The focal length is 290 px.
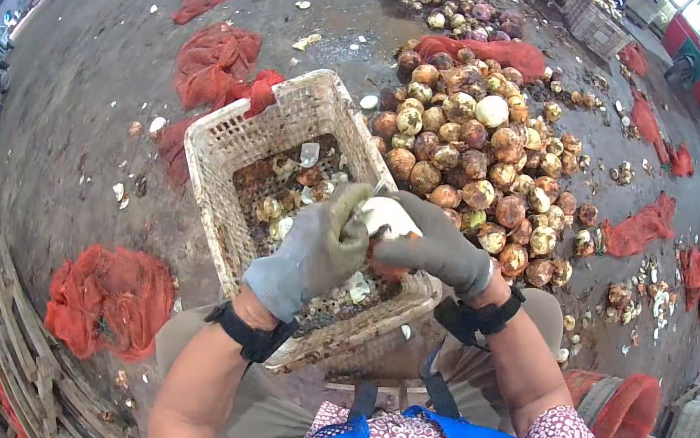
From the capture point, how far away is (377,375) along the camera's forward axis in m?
0.68

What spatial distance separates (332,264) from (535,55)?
1160mm

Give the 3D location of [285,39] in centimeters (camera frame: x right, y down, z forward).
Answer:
(-25.4, -68.5, 91.5)

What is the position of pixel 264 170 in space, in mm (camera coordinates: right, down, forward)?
(-242, -137, 774)

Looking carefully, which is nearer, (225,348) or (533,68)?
(225,348)

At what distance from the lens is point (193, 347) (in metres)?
0.22

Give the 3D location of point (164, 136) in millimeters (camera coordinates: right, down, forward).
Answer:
(-617, -274, 773)

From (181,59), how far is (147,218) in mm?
653

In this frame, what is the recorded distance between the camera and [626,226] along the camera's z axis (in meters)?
0.73

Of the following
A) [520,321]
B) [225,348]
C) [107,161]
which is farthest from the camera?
[107,161]

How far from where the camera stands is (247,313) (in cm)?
24.5

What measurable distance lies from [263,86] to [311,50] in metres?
0.50

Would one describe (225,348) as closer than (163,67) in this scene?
Yes

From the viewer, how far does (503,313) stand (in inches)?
10.76

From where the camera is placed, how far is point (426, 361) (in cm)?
65.5

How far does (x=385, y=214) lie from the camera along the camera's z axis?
0.29 metres

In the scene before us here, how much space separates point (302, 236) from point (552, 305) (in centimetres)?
35.8

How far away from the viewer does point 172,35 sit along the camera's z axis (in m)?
0.94

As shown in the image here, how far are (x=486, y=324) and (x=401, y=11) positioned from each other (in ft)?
3.78

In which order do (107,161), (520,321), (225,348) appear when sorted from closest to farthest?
(225,348) < (520,321) < (107,161)

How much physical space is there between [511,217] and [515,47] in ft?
2.29

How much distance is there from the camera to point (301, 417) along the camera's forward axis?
331 mm
